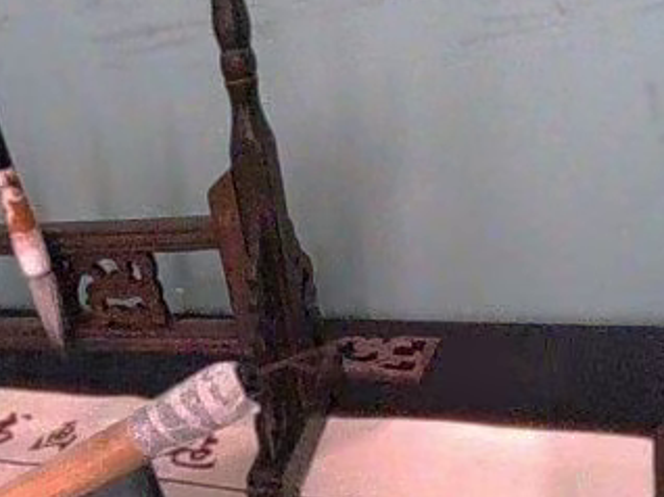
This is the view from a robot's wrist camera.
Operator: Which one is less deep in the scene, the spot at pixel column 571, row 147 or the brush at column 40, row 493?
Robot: the brush at column 40, row 493
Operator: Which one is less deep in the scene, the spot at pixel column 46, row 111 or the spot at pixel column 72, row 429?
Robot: the spot at pixel column 72, row 429
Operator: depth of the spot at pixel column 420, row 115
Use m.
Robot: 0.388 m
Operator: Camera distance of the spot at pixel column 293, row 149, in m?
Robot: 0.415 m
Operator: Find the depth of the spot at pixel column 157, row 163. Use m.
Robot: 0.444 m
